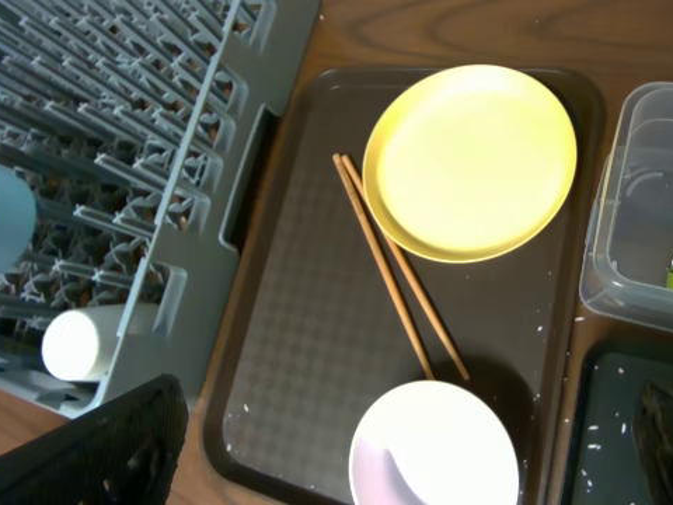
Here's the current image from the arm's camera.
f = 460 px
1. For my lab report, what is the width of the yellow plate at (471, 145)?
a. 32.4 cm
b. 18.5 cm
b
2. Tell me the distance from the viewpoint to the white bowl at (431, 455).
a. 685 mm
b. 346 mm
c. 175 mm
b
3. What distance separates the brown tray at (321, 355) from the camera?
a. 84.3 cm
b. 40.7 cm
b
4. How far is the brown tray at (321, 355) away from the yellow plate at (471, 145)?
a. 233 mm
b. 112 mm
a
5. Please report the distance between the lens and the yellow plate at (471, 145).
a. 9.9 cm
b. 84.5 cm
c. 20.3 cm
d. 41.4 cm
d
